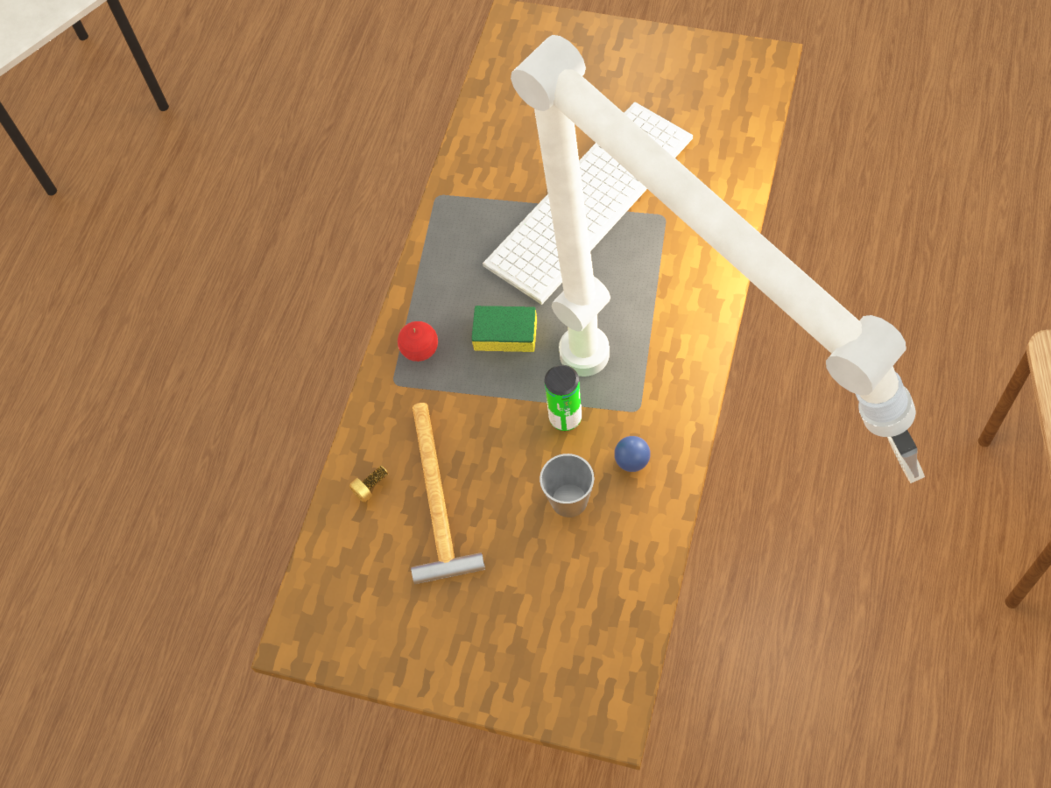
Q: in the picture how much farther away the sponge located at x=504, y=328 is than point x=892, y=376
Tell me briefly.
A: Something like 0.66 metres.
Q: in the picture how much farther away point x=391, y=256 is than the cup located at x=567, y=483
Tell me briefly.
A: Something like 1.27 metres.
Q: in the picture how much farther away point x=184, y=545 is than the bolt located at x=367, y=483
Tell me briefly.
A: Something like 0.95 metres.
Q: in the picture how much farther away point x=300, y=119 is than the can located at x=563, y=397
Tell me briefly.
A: Something like 1.56 metres.
